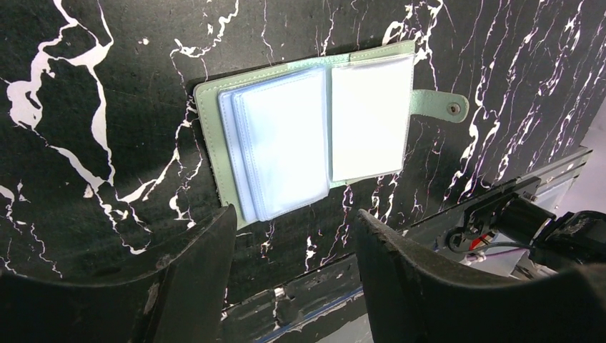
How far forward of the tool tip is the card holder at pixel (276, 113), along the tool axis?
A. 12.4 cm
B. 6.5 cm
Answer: B. 6.5 cm
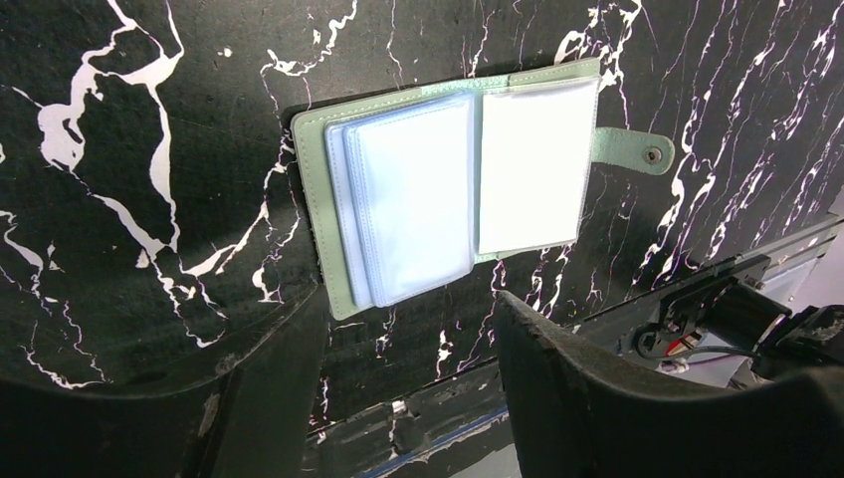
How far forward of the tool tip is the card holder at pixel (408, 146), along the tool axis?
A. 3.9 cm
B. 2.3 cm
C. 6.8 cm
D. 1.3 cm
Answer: C. 6.8 cm
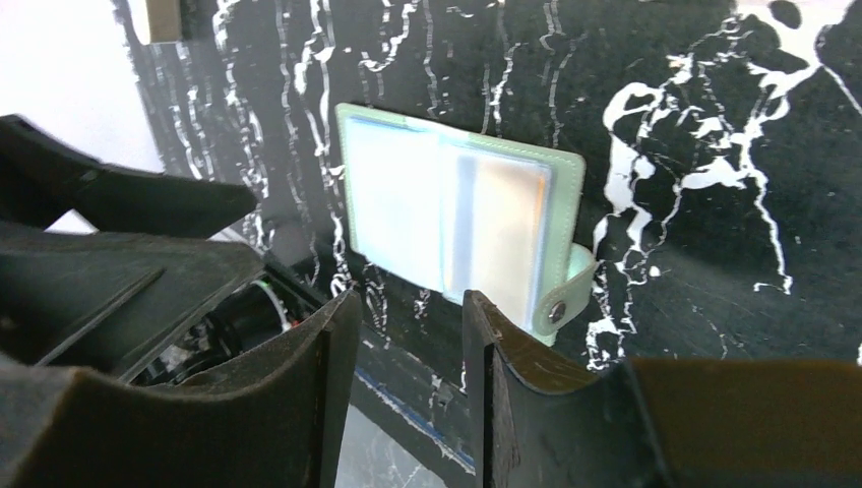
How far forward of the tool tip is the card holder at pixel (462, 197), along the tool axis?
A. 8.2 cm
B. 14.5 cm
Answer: A. 8.2 cm
